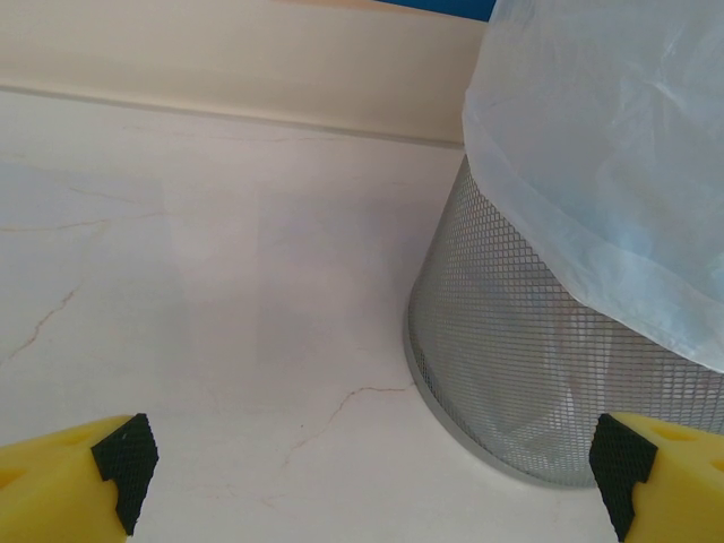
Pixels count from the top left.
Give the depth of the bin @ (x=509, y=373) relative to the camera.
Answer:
0.234 meters
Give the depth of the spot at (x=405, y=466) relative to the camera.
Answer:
0.286 meters
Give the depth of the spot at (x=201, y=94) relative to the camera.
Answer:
0.465 meters
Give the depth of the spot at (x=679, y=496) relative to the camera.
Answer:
0.069 meters
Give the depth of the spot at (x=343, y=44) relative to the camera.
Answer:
0.437 meters
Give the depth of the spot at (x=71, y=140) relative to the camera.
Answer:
0.400 meters
